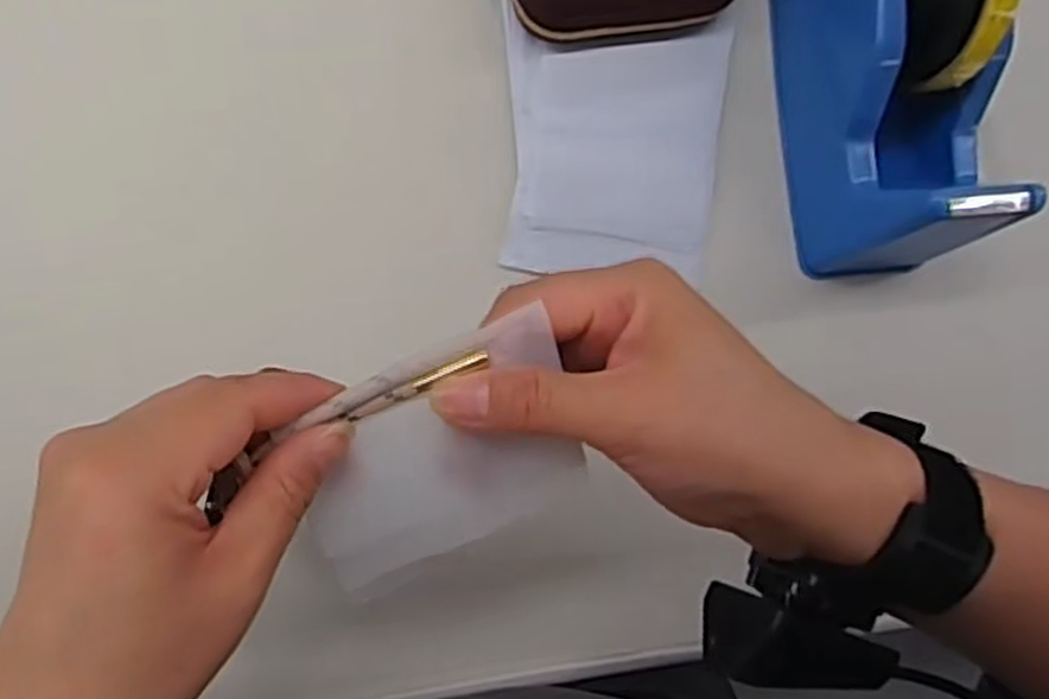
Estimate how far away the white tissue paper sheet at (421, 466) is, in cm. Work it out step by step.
Endpoints: (326, 564), (581, 446)
Physical size ≈ 9.0 cm
Apparent size = √((581 − 326)² + (564 − 446)²) = 281 px
Focal length ≈ 860 px
Depth = focal length × physical size / apparent size = 860 × 9.0 / 281 = 27.5 cm
